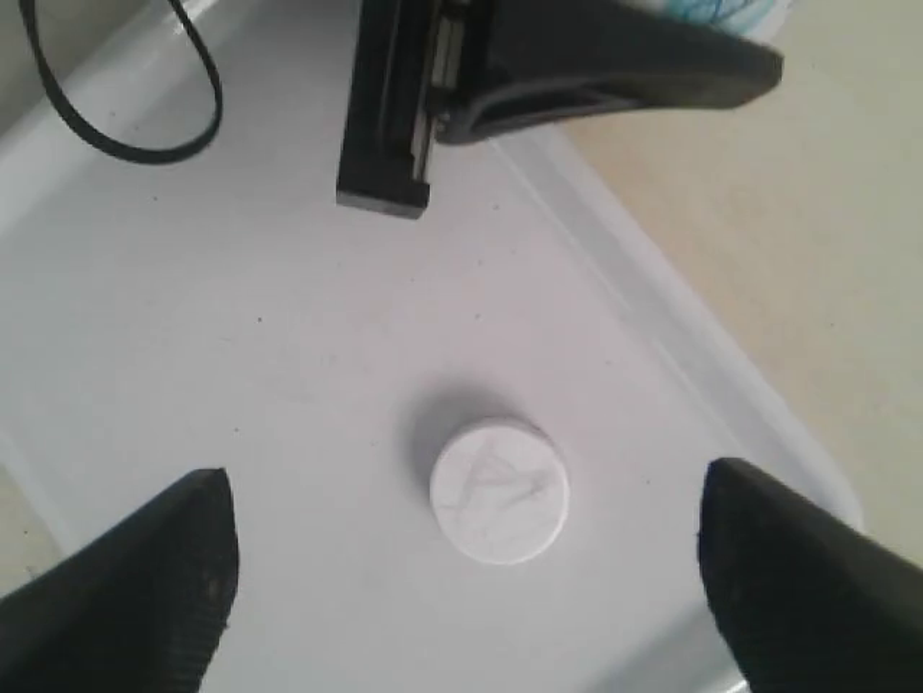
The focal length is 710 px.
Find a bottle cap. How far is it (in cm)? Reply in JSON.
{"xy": [498, 490], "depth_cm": 20.3}
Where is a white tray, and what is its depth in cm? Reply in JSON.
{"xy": [274, 361], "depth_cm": 21.9}
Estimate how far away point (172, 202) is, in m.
0.226
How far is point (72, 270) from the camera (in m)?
0.229
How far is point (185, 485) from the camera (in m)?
0.108
